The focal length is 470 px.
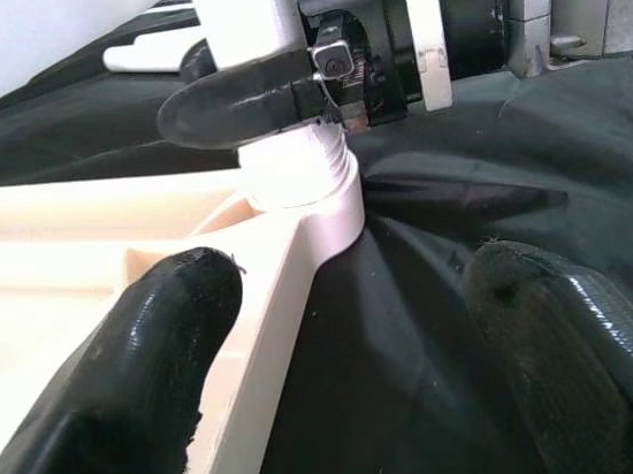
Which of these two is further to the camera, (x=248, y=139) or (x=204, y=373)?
(x=248, y=139)

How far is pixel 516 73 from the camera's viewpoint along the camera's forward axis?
0.525 feet

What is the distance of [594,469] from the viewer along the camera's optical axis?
6.4 cm

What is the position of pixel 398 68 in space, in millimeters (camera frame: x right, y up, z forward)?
(27, 56, 156)

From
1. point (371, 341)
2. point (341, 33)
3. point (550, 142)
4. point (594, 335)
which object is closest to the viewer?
point (594, 335)

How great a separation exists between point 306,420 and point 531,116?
0.699 ft

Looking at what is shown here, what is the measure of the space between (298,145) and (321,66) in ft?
0.11

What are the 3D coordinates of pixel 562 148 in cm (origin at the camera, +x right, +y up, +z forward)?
(13.0, 4.6, 24.5)

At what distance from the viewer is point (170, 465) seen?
6.6 centimetres

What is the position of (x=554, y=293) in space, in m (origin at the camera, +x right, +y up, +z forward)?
(0.036, -0.009, 0.070)

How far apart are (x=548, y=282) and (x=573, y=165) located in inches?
7.69

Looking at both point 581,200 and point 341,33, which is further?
point 581,200

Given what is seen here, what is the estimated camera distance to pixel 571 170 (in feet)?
0.77

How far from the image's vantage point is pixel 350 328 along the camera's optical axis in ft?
0.65

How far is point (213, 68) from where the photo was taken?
0.578 feet

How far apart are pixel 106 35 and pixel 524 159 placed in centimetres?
59.8

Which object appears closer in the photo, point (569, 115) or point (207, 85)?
point (207, 85)

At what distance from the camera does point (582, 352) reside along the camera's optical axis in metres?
0.06

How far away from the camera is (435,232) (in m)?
0.23

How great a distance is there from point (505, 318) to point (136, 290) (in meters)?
0.06

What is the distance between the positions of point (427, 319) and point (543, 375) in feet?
0.39

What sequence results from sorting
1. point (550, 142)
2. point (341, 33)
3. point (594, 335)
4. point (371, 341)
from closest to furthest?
point (594, 335) < point (341, 33) < point (371, 341) < point (550, 142)

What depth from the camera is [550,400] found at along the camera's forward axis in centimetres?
7.3
